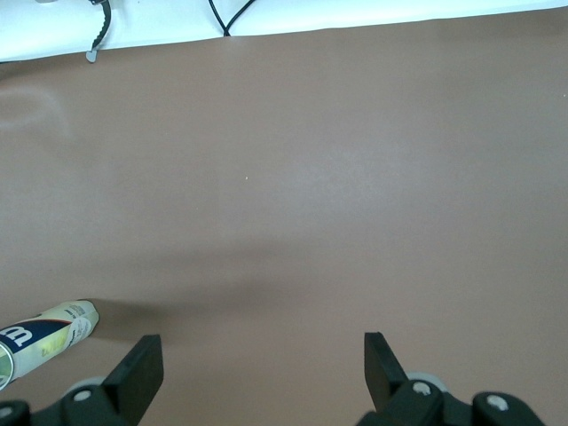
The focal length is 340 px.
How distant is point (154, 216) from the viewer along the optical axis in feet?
2.11

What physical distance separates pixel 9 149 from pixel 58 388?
0.47 metres

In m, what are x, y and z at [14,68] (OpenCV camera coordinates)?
(-0.515, -0.276, 0.646)

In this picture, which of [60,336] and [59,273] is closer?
[60,336]

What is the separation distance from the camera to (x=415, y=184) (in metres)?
0.63

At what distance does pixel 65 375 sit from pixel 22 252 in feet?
0.82

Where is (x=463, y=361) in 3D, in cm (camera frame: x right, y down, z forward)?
(33.0, 27.4, 63.3)

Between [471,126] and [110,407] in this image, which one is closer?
[110,407]

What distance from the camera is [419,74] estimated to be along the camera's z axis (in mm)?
625

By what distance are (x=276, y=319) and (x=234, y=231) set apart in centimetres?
18.2

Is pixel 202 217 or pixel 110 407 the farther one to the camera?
pixel 202 217

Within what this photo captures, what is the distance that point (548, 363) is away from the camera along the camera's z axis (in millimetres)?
628

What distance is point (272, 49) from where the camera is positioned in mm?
632

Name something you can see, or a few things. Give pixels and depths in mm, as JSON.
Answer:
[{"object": "can", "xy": [46, 335], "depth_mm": 508}]

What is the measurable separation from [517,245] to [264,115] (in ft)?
1.72

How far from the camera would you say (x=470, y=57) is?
62.2 centimetres

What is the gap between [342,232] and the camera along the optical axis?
63.5 cm

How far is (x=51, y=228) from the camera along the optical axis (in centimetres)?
64.9
